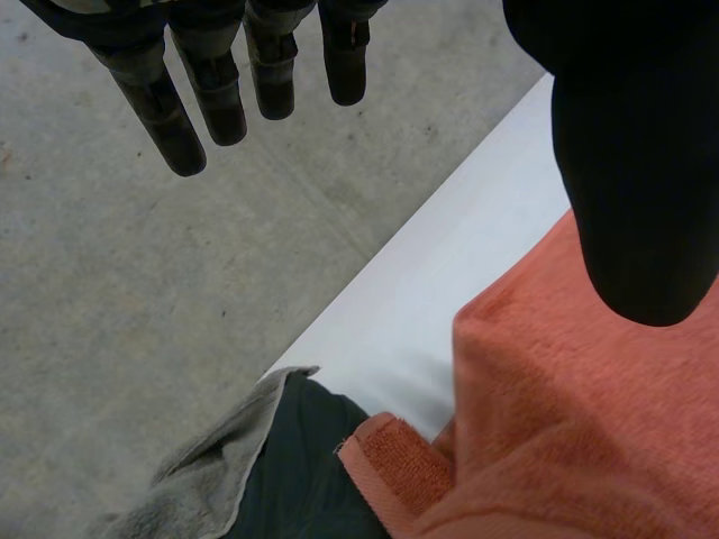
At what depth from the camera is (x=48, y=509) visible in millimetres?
534

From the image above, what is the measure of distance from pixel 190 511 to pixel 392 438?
147 mm

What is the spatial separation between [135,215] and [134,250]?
4.5cm

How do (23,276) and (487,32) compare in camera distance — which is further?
(487,32)

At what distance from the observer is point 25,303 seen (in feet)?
1.689

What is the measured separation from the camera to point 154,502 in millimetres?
275

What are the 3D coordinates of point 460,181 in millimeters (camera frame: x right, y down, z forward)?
(143, -132, 634)

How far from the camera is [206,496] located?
0.288 metres

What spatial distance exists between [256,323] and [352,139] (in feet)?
0.987

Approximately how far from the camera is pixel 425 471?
0.681 ft

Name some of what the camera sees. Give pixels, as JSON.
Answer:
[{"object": "orange towel", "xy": [562, 427]}]

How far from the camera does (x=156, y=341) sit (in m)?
0.569

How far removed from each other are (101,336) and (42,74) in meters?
0.316

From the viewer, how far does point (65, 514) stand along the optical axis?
0.540 metres

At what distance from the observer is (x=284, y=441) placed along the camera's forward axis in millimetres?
268

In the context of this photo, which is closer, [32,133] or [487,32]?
[32,133]

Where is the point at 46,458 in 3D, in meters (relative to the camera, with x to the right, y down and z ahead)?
(-0.381, 0.226, 0.530)

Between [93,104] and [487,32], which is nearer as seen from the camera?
[93,104]
